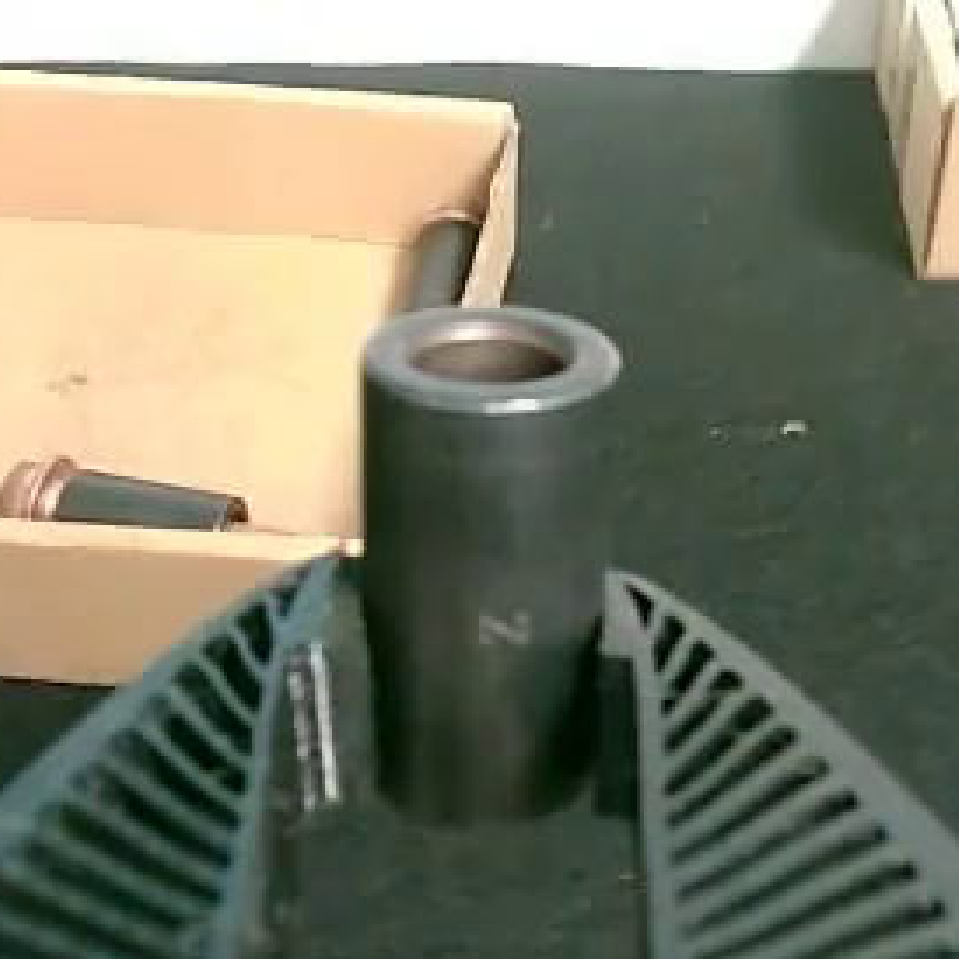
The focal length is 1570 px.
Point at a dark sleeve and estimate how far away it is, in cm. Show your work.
Pixel: (491, 505)
Edge pixels: (484, 818), (492, 314)
Size in pixels = √((492 − 484)² + (818 − 314)²) = 504 px
Real size ≈ 4.0 cm
Depth = focal length × real size / size in pixels = 1570 × 4.0 / 504 = 12.5 cm
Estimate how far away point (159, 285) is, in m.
0.40
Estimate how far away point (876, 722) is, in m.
0.30
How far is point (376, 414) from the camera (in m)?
0.12
